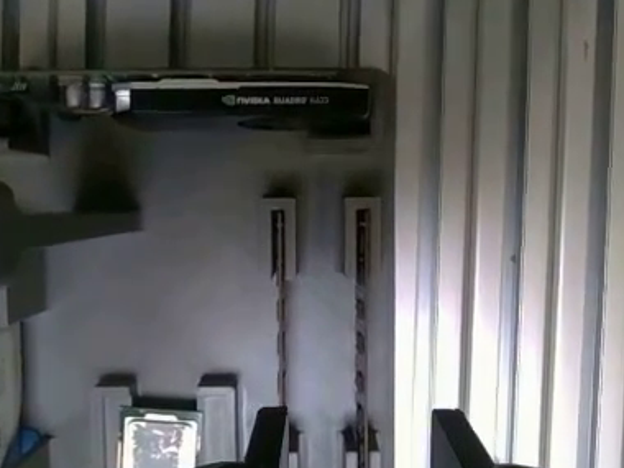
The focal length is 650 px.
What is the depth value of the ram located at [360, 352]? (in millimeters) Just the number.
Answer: 299
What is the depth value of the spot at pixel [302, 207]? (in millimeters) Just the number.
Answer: 295
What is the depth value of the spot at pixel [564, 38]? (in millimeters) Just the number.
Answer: 298
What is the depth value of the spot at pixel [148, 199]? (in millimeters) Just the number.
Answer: 294
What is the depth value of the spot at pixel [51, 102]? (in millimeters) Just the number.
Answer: 230
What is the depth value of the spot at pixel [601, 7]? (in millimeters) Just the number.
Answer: 297
